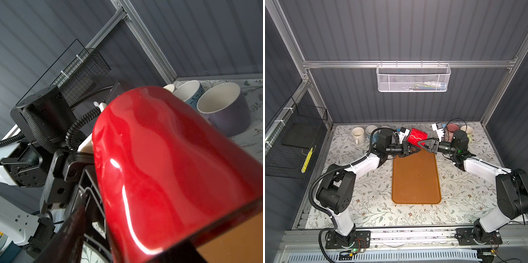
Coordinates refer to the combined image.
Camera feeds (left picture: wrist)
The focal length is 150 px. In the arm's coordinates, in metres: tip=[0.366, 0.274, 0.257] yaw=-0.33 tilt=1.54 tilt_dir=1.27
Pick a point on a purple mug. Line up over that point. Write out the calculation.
Purple mug: at (229, 114)
Spot straight below the gripper: (118, 212)
Offset right in the image: about 0.153 m
Offset up in the image: about 0.218 m
Image right, in the arm's axes = (cos(yaw), sin(yaw)) = (cos(-0.33), sin(-0.33)) = (0.946, -0.324)
Image up, in the arm's axes = (-sin(yaw), cos(yaw)) = (0.324, 0.946)
Move = offset right * image right + offset up * image up = 0.153 * (0.946, -0.324) + 0.218 * (0.324, 0.946) = (0.215, 0.157) m
Target = tip + move = (0.366, 0.274) + (0.215, 0.157) = (0.581, 0.431) m
Distance to move = sqrt(0.215^2 + 0.157^2) = 0.266 m
Already lined up (within 0.02 m)? 0.266 >= 0.02, so no
